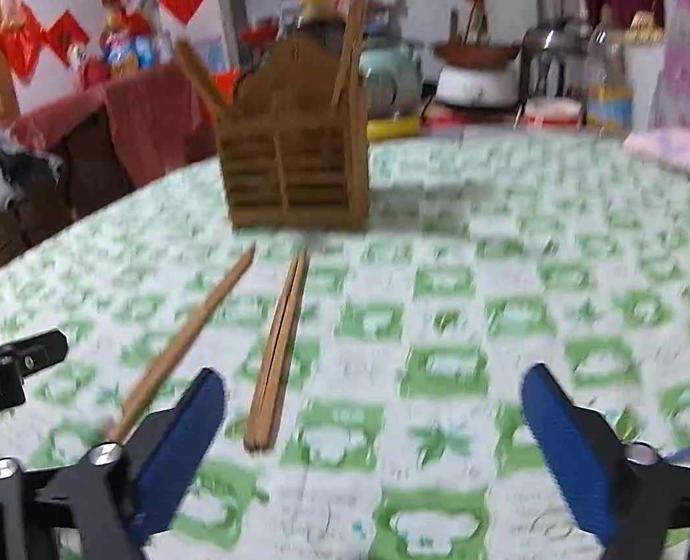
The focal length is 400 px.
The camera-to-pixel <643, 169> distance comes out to 18.7 inches.
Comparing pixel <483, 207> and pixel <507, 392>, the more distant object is pixel <483, 207>.
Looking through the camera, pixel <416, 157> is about 23.8 inches away.
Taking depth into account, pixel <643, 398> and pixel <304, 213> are 12.9 inches apart.
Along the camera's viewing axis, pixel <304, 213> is 15.5 inches out.
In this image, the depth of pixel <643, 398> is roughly 6.3 inches.
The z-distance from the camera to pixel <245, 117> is 15.9 inches.
